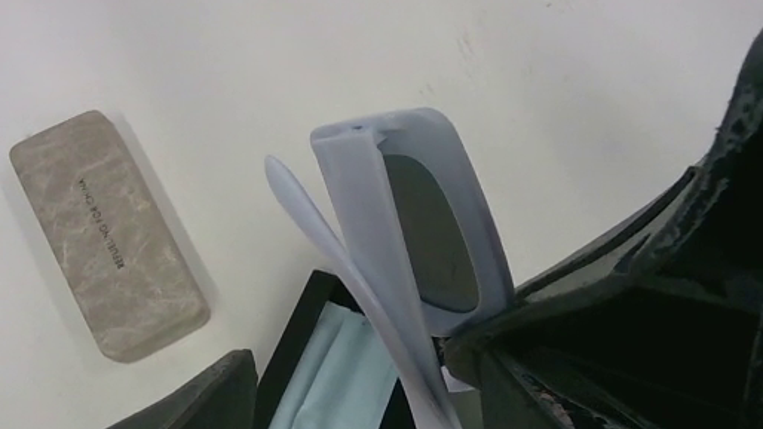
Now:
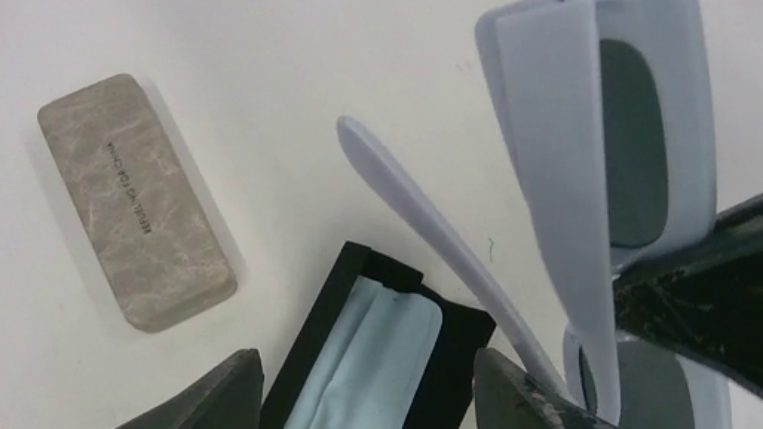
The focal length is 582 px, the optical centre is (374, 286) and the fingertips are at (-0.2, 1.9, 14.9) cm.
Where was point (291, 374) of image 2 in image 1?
[265, 397]
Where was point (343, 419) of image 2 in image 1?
out of view
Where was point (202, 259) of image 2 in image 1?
[174, 291]
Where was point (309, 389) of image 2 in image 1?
[281, 413]
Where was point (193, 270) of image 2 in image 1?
[166, 303]
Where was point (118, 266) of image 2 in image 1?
[92, 301]
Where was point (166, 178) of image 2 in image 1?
[137, 214]
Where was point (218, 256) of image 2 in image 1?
[190, 287]
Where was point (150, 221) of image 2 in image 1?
[123, 256]
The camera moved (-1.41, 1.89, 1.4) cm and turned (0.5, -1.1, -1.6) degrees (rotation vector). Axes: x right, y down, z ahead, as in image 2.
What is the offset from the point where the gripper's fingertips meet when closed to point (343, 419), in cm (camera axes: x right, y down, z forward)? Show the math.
Match in image 1: out of view, so can't triangulate
Depth by eye: about 34.2 cm
Right of the camera = (x - centre x) * depth / focal length = (343 - 374) * 34.2 / 582 = -1.8 cm
Down from the camera = (y - centre y) * depth / focal length = (419 - 286) * 34.2 / 582 = 7.8 cm
From the fingertips = (right, down, depth) - fingertips = (-1.8, 7.8, 34.2) - (-0.2, 1.9, 14.9) = (-1.6, 5.9, 19.3) cm
Between the fingers? no
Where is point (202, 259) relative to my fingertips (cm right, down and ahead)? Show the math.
Match in image 1: (174, 291)
Lens distortion: small
Without the rotation = (174, 291) rotated by (-0.5, 1.1, 1.6) degrees = (186, 291)
Shift in y = 291 - 259 = 32 px
Pixels from centre = 291 - 286 = 5 px
Depth = (focal length * move down - pixels from centre * move ahead) / shift = (582 * 1.89 - 5 * 1.4) / 32 = (1099.98 - 7) / 32 = 1092.98 / 32 = 34.2 cm
Right of the camera = (x - centre x) * depth / focal length = (202 - 374) * 34.2 / 582 = -10.1 cm
Down from the camera = (y - centre y) * depth / focal length = (259 - 286) * 34.2 / 582 = -1.6 cm
From the fingertips = (right, down, depth) - fingertips = (-10.1, -1.6, 34.2) - (-0.2, 1.9, 14.9) = (-9.9, -3.5, 19.3) cm
Between the fingers? no
